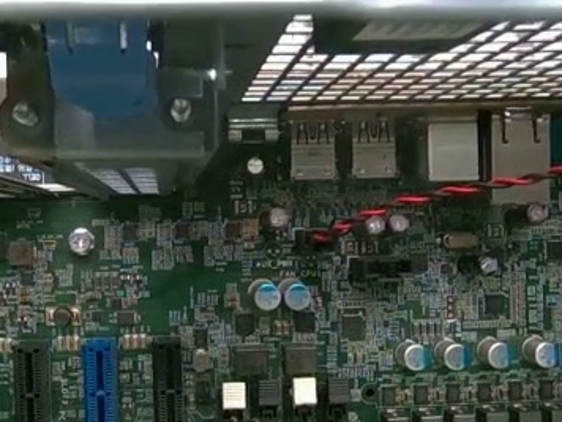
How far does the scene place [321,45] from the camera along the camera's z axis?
0.067 metres

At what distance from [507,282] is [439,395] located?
0.042m

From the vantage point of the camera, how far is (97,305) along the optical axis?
18.5 centimetres

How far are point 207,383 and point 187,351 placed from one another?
0.011 m

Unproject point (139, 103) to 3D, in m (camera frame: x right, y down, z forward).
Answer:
(-0.017, -0.013, 0.075)

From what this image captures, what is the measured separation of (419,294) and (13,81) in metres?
0.154

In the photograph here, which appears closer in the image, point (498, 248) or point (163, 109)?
point (163, 109)

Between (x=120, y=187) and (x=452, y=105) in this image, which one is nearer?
(x=120, y=187)

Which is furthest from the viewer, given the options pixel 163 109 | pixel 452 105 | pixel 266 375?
pixel 266 375

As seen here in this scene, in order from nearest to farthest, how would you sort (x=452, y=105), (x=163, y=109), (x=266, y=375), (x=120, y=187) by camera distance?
(x=163, y=109) < (x=120, y=187) < (x=452, y=105) < (x=266, y=375)

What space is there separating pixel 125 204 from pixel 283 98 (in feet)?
0.207

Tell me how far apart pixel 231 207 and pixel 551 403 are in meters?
0.120

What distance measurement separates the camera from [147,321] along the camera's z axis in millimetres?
187

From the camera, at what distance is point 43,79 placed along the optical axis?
7.7 centimetres

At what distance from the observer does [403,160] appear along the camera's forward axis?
7.43 inches

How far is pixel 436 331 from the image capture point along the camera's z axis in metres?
0.204

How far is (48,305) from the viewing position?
0.597ft

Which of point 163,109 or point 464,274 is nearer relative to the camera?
point 163,109

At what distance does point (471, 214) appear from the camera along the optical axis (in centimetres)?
20.7

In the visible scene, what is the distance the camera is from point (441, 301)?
0.671 feet

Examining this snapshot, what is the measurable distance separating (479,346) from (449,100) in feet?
0.272

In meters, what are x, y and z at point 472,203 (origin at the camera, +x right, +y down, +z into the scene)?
(0.056, -0.002, 0.193)

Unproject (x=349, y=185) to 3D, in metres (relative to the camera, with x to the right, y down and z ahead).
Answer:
(0.021, -0.008, 0.198)
